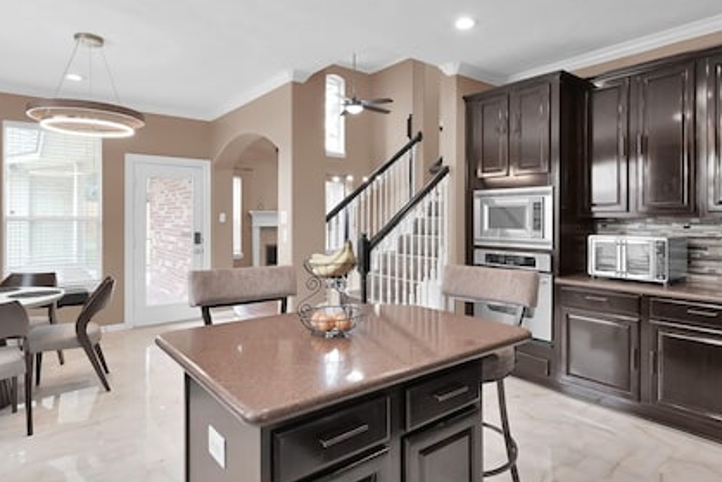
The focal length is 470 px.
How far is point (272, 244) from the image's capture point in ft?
31.9

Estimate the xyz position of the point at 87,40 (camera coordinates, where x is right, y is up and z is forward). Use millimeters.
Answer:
(-2138, 1577, 3743)

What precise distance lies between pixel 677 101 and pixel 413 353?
2908mm

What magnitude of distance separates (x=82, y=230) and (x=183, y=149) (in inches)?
60.2

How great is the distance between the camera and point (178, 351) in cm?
159

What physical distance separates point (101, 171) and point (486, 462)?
5.23 meters

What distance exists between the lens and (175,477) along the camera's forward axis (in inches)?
104

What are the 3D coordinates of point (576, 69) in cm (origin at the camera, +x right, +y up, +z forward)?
(187, 149, 397)

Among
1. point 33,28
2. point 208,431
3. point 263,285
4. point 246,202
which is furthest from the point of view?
point 246,202

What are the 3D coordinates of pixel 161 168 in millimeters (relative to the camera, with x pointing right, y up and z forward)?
(-2510, 929, 6069)

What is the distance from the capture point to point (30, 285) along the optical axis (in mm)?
4477

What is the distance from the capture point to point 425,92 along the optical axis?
7.12 metres

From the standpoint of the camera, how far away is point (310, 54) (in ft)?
13.2

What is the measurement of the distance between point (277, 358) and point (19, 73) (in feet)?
16.0

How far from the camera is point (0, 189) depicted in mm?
5118

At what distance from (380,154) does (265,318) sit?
591cm

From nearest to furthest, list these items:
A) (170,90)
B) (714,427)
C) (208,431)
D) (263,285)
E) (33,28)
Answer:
(208,431) < (263,285) < (714,427) < (33,28) < (170,90)

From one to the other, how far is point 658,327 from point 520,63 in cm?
247

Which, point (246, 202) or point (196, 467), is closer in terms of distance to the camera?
point (196, 467)

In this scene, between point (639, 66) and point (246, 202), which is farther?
point (246, 202)

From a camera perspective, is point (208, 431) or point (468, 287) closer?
point (208, 431)

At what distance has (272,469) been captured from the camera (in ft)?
3.93

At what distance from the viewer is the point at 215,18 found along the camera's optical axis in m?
3.31
